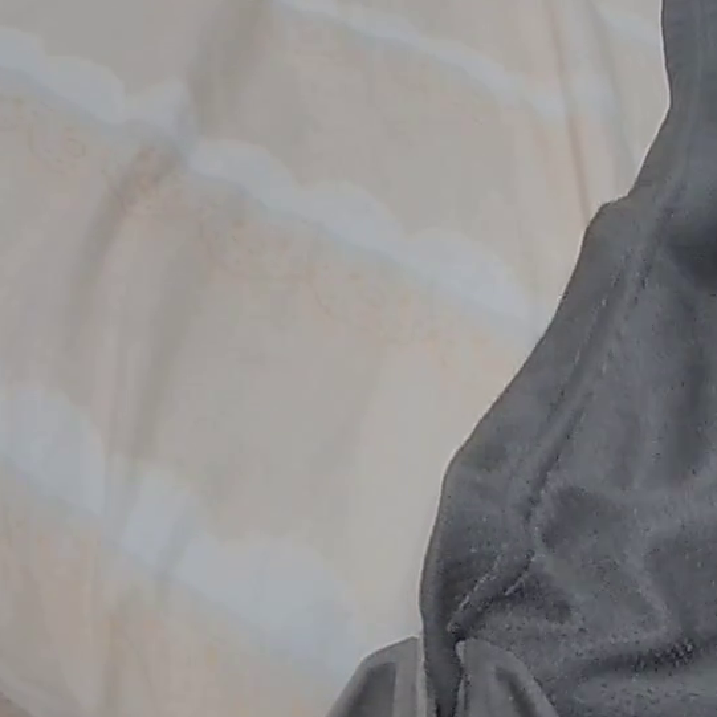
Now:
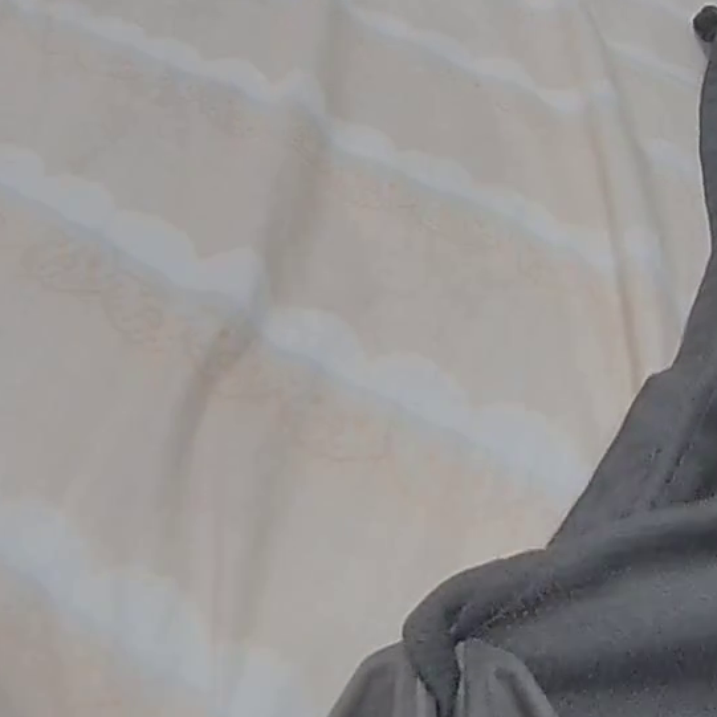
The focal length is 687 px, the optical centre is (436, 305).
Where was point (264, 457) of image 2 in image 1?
[177, 274]
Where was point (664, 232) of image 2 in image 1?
[618, 82]
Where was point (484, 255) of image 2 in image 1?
[425, 96]
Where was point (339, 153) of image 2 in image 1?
[280, 5]
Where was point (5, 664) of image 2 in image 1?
out of view
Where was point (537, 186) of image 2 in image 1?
[485, 39]
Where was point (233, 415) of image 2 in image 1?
[148, 234]
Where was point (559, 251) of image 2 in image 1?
[505, 95]
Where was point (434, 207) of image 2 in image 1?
[374, 53]
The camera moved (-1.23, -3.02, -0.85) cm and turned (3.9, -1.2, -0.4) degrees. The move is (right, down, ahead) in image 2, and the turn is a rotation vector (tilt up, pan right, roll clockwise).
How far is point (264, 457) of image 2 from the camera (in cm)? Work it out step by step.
Same point in image 1: (177, 274)
Lens distortion: too large to triangulate
Depth by eye ≈ 14.3 cm
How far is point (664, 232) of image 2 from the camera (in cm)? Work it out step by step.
Same point in image 1: (618, 82)
Lens distortion: too large to triangulate
Depth by eye ≈ 21.6 cm
